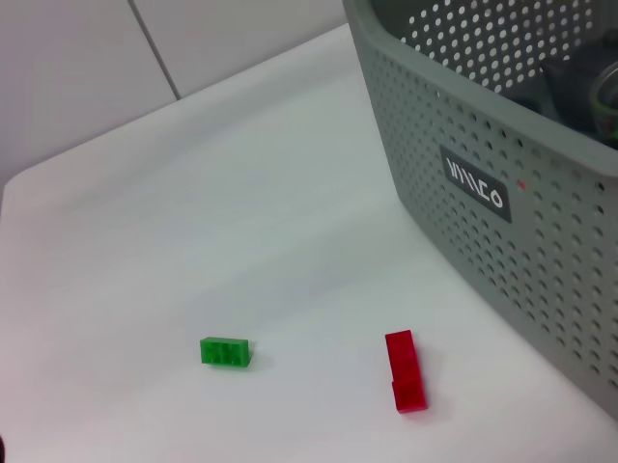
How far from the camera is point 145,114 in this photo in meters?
0.739

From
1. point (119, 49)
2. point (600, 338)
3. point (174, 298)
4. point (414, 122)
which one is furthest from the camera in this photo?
point (119, 49)

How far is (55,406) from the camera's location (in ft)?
1.327

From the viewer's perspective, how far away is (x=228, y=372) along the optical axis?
38.0 centimetres

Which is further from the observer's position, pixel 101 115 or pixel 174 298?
pixel 101 115

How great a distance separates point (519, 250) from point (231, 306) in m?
0.223

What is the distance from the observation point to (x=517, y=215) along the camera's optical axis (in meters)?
0.259

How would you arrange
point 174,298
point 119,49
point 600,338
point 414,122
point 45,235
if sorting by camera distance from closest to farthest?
point 600,338 → point 414,122 → point 174,298 → point 45,235 → point 119,49

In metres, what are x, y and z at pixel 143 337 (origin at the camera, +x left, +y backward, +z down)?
(0.125, -0.430, 0.075)

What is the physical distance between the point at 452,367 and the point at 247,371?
0.422 ft

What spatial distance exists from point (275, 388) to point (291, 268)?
0.342 ft

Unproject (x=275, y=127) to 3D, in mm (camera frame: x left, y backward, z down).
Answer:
(41, -611, -112)

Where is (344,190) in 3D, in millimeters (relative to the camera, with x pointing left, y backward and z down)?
(-25, -489, -37)

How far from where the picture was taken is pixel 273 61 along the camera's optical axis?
0.745 metres

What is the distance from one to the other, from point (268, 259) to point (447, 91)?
0.773ft

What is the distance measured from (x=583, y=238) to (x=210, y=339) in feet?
0.813

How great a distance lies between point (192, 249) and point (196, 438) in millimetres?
183

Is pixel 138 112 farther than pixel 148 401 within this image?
Yes

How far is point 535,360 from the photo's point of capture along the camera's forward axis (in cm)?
31.9

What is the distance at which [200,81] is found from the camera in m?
0.741

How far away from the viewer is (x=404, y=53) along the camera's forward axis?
0.289 m

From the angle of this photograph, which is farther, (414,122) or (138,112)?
(138,112)

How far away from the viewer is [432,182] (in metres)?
0.342
